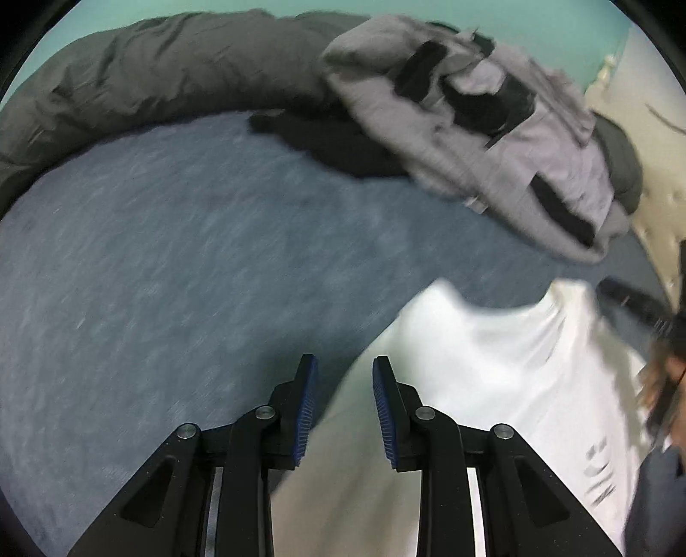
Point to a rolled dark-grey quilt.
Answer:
(163,73)

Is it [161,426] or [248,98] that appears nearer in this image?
[161,426]

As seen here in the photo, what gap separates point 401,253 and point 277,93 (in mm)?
269

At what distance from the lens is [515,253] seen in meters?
0.237

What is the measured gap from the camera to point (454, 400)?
0.140m

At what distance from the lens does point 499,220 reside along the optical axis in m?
0.264

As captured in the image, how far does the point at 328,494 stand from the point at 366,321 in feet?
0.339

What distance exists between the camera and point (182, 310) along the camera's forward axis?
0.138 meters

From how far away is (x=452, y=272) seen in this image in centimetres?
20.1

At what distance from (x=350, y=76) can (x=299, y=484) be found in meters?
0.380

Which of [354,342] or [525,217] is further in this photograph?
[525,217]

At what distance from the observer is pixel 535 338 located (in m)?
0.173

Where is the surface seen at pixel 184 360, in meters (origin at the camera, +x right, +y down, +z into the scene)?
(-0.086, 0.038, 0.123)

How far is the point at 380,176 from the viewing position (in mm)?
254

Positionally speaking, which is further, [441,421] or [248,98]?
[248,98]

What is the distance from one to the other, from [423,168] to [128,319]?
1.000 ft

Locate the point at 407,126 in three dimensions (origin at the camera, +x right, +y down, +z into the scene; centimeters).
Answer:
(7.5, -18.6, 25.0)

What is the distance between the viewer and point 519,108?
250mm
